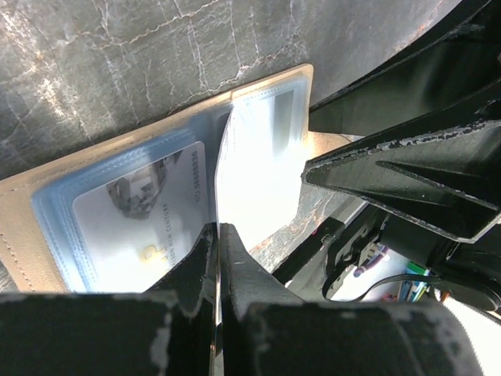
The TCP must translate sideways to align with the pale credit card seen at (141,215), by 0.032 m left.
